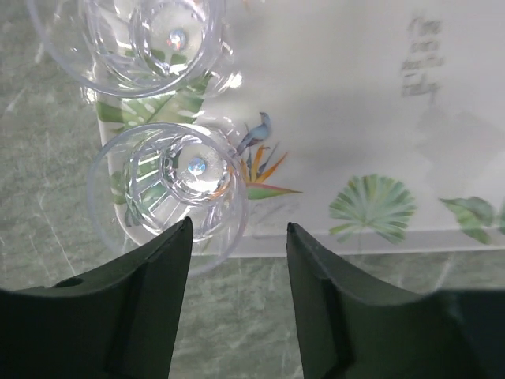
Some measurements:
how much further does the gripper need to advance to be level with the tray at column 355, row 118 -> 0.110 m
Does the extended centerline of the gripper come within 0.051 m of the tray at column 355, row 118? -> No
